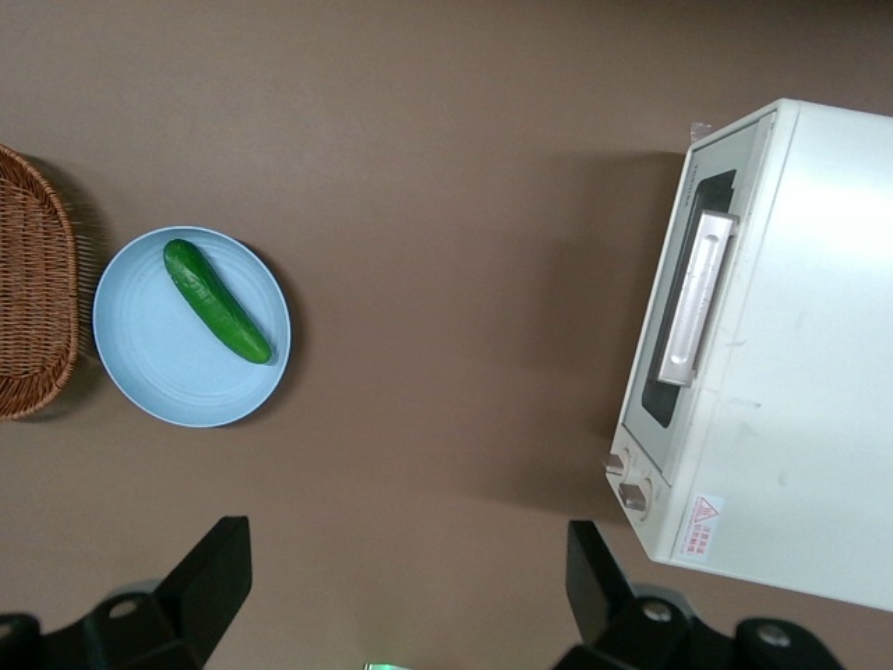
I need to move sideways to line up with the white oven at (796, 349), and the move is twenty-six centimetres to the right.
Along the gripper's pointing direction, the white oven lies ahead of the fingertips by twenty-four centimetres.
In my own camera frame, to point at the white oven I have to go up.
